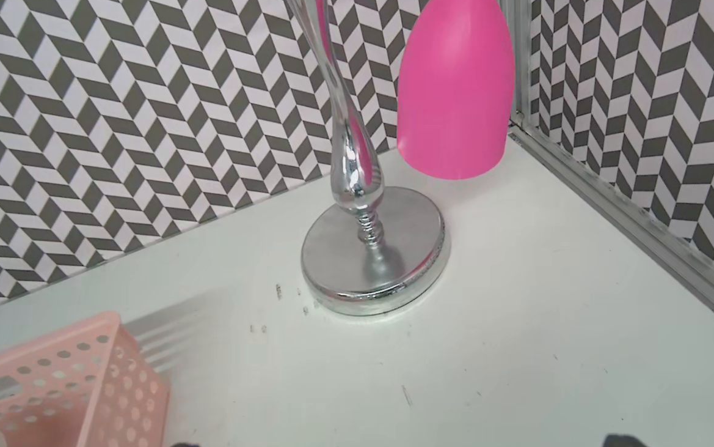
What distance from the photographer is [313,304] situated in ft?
1.257

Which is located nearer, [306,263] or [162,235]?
[306,263]

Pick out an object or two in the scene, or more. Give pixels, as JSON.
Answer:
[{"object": "chrome glass stand", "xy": [371, 260]}, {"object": "hanging magenta wine glass", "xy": [453, 90]}]

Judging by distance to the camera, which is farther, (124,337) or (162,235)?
(162,235)

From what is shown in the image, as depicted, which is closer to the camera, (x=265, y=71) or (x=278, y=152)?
(x=265, y=71)

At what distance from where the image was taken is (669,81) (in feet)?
1.138

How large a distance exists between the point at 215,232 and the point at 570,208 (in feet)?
1.273

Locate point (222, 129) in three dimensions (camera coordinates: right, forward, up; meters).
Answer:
(-0.158, 0.493, 0.104)

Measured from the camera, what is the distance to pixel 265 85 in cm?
47.8

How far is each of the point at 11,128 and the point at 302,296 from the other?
348 millimetres

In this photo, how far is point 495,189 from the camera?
0.432 metres

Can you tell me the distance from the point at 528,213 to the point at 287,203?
27.2 cm

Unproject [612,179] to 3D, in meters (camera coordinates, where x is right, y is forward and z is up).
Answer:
(0.282, 0.440, 0.046)

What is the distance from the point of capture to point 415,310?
1.149ft

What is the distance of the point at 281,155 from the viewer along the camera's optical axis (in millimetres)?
528

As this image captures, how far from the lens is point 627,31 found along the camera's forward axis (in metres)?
0.371

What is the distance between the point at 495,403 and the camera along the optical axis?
11.09 inches

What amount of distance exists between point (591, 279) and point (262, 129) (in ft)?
1.257
